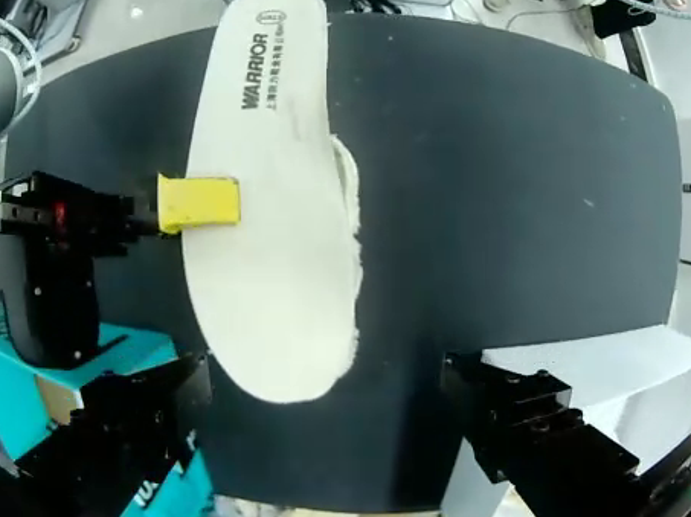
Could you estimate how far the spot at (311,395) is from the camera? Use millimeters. Around 156 mm.
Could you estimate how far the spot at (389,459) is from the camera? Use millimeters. Around 371 mm.
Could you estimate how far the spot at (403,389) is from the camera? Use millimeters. Around 352 mm.
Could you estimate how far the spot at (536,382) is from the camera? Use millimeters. Around 74 mm.
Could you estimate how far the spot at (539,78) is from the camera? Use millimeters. Around 290 mm.
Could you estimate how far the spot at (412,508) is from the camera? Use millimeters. Around 389 mm.
